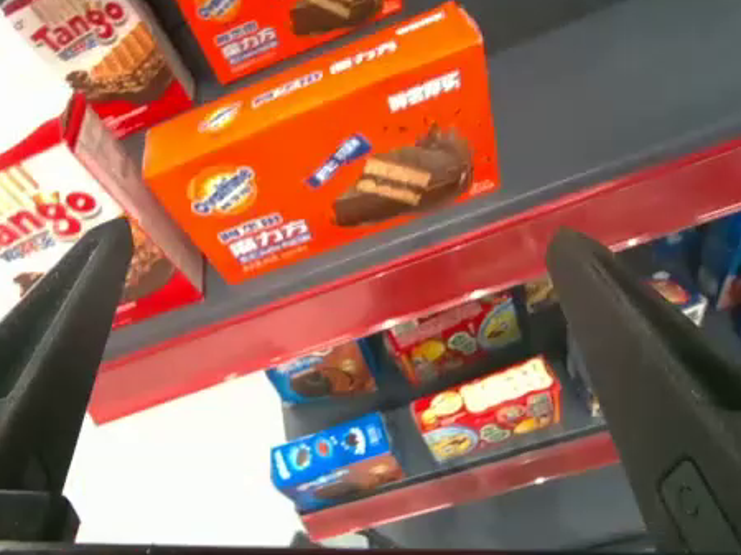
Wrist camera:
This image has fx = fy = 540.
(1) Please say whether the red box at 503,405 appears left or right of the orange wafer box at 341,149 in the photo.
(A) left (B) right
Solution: B
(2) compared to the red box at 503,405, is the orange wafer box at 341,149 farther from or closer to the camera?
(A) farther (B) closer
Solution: B
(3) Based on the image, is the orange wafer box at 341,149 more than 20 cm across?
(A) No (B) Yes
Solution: A
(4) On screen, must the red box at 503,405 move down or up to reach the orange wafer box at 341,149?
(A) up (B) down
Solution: A
